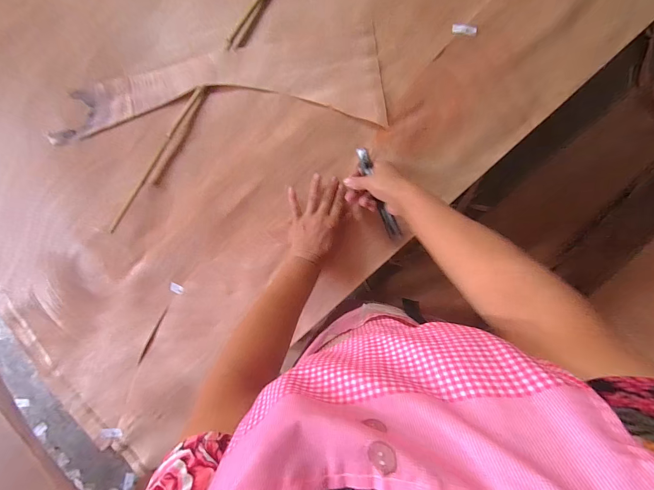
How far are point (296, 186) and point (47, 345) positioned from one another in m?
0.523

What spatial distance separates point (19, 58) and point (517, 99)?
3.041ft

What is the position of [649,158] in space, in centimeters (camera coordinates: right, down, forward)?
(139.0, -37.5, 128.2)

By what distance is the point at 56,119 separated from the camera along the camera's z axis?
0.552 metres

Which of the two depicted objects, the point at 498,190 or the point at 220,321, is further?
the point at 498,190

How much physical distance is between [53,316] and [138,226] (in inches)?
8.92

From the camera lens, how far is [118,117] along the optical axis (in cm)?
53.2

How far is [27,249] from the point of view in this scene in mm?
545

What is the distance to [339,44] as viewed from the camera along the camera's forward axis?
504mm

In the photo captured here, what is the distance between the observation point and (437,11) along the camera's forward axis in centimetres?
50.5

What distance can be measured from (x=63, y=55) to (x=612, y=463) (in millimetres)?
890

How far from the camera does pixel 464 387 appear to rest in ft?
0.662

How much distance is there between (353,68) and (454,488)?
0.551m

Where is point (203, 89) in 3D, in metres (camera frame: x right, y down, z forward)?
(-0.214, -0.271, 0.517)

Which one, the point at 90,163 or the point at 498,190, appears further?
the point at 498,190

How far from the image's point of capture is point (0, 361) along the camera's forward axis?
541mm

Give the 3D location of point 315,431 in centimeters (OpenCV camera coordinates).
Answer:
(-0.7, 11.6, 18.4)

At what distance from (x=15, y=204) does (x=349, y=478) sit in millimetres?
741

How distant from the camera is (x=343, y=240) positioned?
517mm

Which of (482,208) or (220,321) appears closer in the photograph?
(220,321)

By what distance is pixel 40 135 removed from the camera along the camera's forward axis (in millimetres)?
553
